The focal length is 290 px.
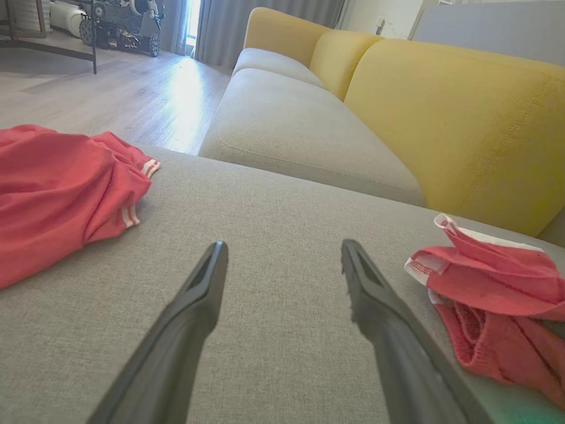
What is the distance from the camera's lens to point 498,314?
0.210 m

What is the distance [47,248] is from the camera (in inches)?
7.90

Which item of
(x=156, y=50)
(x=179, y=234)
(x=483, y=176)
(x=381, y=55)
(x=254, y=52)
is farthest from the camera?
(x=156, y=50)

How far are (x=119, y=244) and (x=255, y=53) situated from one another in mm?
2253

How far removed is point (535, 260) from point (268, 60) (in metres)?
2.021

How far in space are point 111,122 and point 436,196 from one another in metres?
1.383

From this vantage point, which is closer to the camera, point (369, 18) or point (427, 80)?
point (427, 80)

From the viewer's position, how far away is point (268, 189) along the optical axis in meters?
0.401

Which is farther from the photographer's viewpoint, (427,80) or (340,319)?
(427,80)

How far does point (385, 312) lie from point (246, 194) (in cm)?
31.3

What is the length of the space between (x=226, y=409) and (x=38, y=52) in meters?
2.729

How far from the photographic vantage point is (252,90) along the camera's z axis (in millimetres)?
995

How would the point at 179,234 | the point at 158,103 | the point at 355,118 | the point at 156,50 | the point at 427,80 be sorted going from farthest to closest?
the point at 156,50
the point at 158,103
the point at 355,118
the point at 427,80
the point at 179,234

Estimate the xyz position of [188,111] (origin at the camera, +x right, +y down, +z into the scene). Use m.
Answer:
(-0.571, -0.608, 1.763)

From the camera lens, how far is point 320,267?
0.284 m

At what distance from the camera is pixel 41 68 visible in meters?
1.682

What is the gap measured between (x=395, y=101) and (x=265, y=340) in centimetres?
106.4

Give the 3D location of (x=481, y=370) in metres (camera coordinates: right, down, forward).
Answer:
(0.159, 0.126, 0.217)

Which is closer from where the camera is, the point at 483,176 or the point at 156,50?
the point at 483,176

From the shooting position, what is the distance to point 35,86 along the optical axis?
144.6 centimetres

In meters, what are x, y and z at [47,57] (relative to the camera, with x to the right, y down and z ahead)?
(-1.584, -1.048, 1.912)

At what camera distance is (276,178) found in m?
0.452

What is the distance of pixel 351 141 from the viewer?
78.7cm
